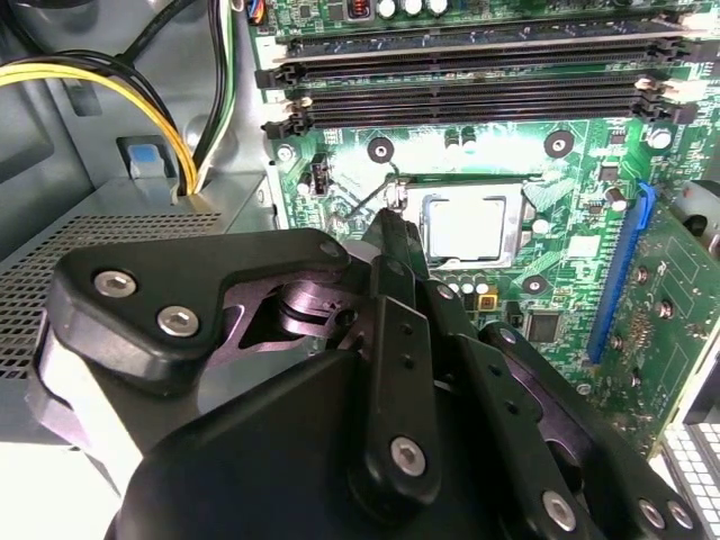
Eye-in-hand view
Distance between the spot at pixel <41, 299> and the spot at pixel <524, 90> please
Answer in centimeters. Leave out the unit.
19.1
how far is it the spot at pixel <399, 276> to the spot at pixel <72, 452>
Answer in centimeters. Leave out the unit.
8.9
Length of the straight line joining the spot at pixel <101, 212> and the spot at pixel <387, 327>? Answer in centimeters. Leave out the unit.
16.9
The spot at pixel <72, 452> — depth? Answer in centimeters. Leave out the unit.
10.2
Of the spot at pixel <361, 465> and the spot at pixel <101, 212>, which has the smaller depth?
spot at pixel <361, 465>
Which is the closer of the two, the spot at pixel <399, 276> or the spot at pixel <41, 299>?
spot at pixel <399, 276>
